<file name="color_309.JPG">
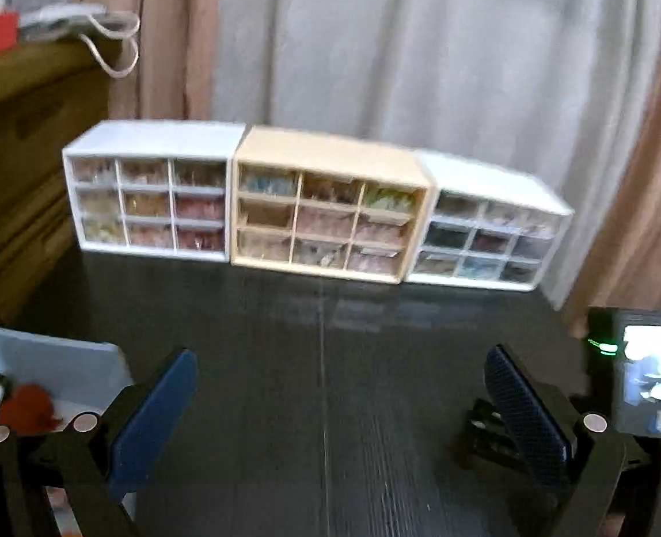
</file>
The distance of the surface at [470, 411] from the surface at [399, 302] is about 13cm.
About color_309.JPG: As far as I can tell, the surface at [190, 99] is 64cm from the camera.
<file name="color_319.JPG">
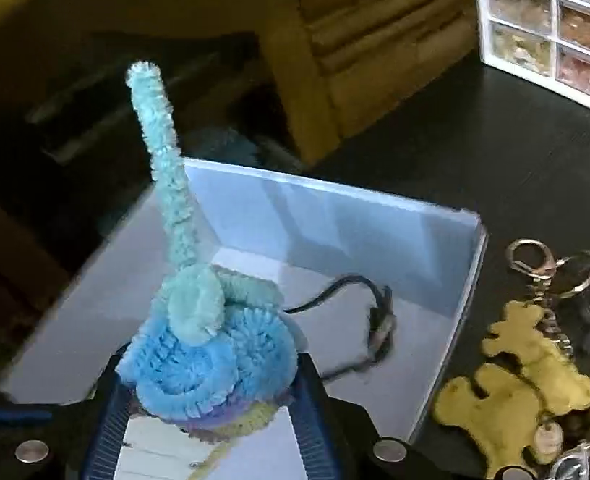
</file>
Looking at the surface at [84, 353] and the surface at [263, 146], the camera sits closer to the surface at [84, 353].
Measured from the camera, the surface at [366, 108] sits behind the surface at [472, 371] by 28cm.
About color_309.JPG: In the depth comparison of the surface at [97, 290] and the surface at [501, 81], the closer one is the surface at [97, 290].
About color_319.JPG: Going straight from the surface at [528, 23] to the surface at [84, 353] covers 36cm.
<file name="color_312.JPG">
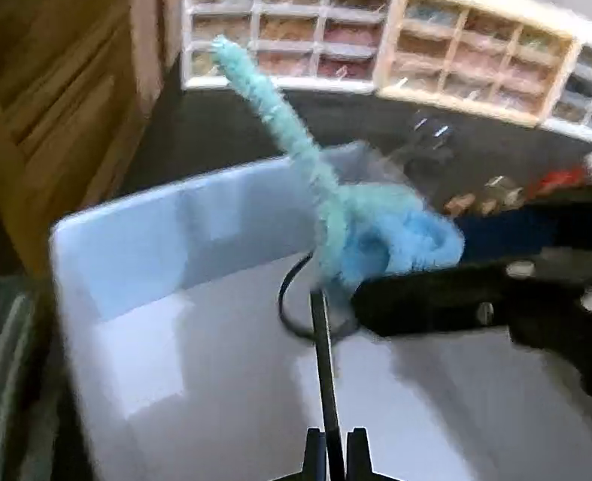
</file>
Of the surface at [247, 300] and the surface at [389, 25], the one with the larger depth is the surface at [389, 25].
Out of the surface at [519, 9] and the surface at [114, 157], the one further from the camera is the surface at [114, 157].
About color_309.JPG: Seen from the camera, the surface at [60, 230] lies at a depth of 43cm.
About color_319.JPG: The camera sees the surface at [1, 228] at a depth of 31cm.
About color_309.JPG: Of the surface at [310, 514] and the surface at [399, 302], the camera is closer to the surface at [310, 514].
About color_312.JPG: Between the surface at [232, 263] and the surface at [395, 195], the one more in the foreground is the surface at [395, 195].
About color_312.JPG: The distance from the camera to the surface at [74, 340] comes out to 15cm.
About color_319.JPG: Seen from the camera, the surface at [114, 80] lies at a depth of 34cm.
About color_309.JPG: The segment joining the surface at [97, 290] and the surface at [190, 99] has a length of 52cm.
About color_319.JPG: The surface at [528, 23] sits 27cm from the camera.
